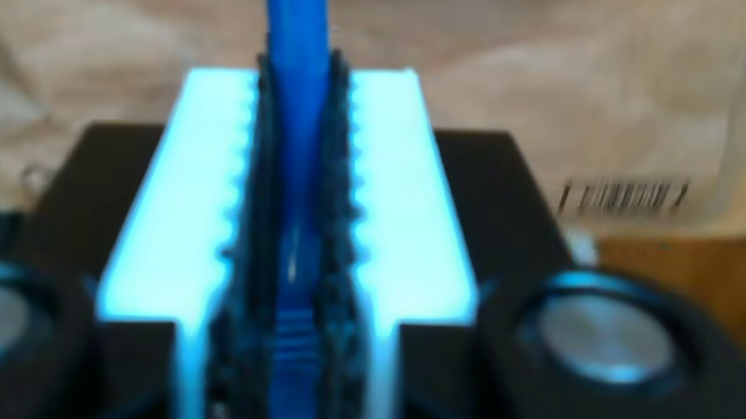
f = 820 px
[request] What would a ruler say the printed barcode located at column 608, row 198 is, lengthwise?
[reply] Roughly 86 mm at its longest.
